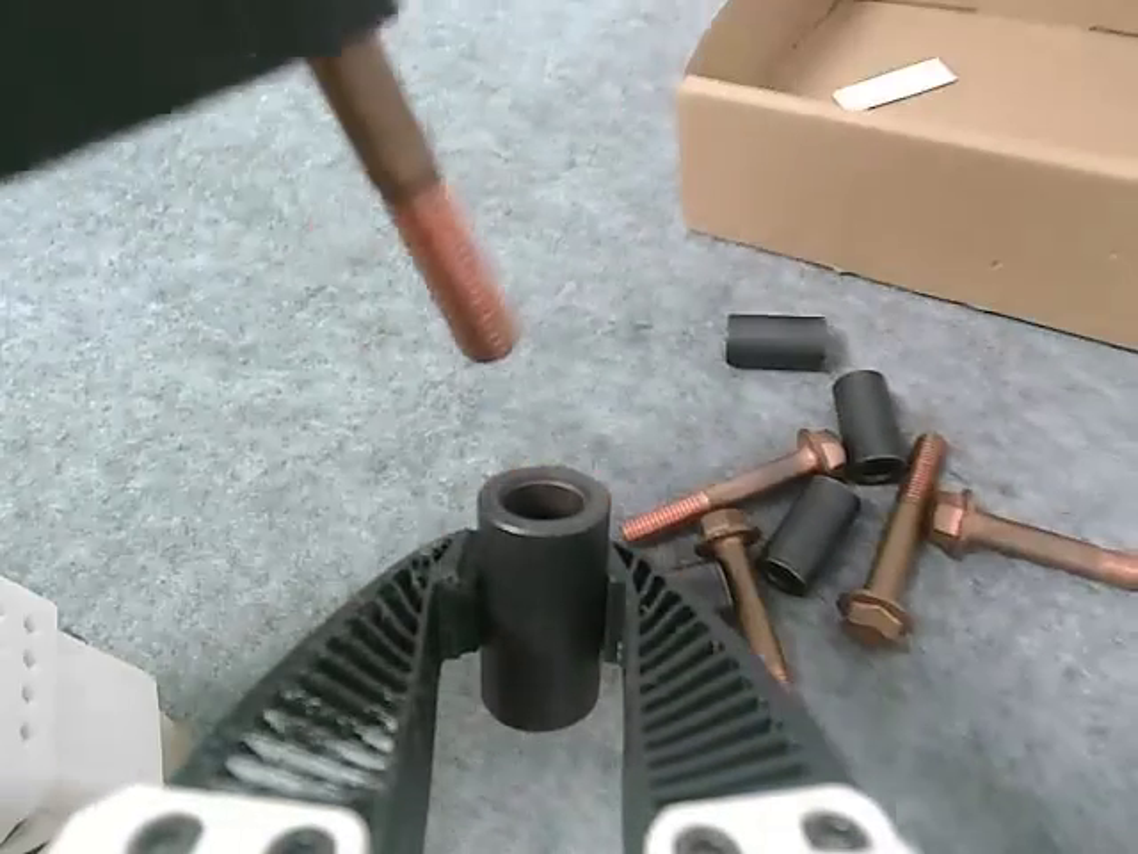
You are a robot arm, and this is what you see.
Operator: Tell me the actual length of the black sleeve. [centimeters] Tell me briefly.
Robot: Approximately 4.3 cm.
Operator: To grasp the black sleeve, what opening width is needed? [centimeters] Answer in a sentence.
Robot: I'd put it at 2.0 cm.
